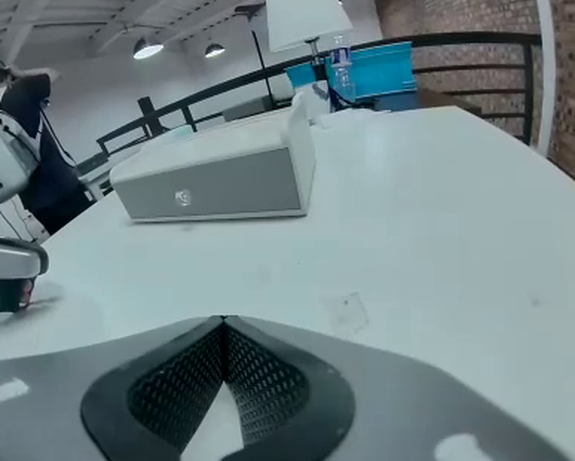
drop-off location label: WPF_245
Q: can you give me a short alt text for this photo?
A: a gripper's view across a white tabletop with a white and grey box-like object on it and a lamp behind.
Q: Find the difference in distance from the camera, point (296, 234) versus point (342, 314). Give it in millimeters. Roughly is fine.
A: Something like 63 mm.
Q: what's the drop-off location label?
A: the drop-off location label is WPF_245.
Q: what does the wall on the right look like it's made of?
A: it looks like it's made of brick.
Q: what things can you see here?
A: there's a white table, a white and grey box-like object, a lamp, a clear bottle, something bright blue, a dark railing, ceiling lights, a person on the left and the gripper's fingers.
